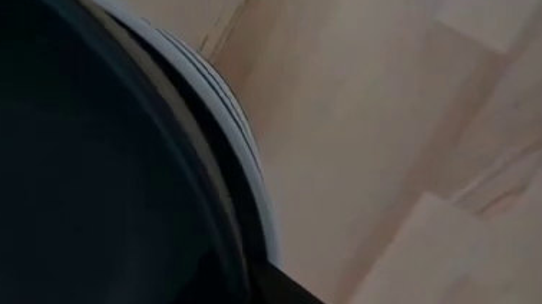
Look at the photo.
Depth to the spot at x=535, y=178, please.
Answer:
28.0 cm
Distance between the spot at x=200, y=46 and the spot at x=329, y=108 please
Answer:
7.8 cm
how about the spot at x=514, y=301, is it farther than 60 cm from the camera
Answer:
nope
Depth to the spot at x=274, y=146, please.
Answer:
26.8 cm
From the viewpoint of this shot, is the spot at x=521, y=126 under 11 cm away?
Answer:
nope
